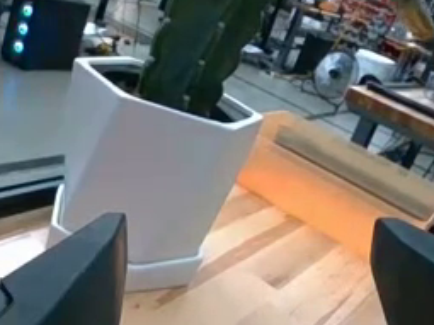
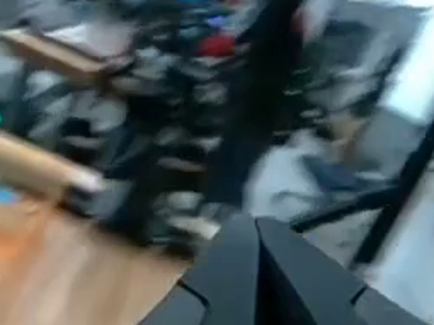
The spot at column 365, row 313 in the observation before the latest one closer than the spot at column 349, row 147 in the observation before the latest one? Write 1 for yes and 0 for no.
1
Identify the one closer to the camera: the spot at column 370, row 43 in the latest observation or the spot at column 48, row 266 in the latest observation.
The spot at column 48, row 266 in the latest observation is nearer the lens.
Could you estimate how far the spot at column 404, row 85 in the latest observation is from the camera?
The camera is 457.7 cm from the spot at column 404, row 85 in the latest observation.
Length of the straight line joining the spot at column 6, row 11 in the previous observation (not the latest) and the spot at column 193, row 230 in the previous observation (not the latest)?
Just about 390.4 cm.
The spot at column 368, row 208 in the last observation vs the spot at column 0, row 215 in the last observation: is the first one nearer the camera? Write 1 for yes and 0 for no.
0
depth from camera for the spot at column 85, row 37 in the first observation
Close to 383.3 cm.
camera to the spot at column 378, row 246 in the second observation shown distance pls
About 85.9 cm from the camera.
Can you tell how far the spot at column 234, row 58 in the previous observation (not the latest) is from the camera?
The spot at column 234, row 58 in the previous observation (not the latest) sits about 38.7 cm away.
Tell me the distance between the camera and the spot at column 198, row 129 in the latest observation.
I'd estimate 73.8 cm.
